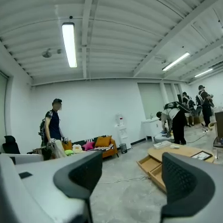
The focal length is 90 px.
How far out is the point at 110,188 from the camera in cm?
118.3

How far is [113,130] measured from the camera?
3.114m

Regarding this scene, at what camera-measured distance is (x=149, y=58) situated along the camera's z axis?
7.481 ft

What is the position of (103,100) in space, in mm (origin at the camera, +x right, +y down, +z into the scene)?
(-312, -412, 3240)

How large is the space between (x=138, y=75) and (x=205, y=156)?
145.30 inches

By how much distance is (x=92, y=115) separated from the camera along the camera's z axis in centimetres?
306.0

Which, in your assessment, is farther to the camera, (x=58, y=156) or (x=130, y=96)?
(x=130, y=96)

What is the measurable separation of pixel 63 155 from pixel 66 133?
1.422 m

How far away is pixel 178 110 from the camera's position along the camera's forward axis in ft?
5.570

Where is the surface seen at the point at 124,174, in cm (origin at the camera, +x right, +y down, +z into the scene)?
(19.0, 121.3, 149.3)

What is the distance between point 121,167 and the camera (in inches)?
70.37

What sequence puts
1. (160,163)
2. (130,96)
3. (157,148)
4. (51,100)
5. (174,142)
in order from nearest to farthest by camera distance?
(160,163)
(157,148)
(174,142)
(51,100)
(130,96)

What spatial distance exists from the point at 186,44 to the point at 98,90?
343.1 cm

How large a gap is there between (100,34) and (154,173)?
2615 mm

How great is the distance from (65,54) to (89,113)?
191.4 centimetres

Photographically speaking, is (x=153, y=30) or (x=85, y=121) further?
(x=85, y=121)

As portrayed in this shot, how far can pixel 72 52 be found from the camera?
5.181 feet

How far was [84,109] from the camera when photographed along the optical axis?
10.015ft

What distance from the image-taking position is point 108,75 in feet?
10.556

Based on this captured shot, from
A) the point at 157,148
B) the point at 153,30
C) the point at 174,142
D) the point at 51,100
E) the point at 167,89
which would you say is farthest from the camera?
the point at 167,89

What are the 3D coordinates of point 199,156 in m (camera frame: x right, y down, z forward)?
(0.905, 0.504, 0.589)

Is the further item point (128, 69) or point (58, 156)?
point (128, 69)

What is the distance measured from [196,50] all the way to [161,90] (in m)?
2.619
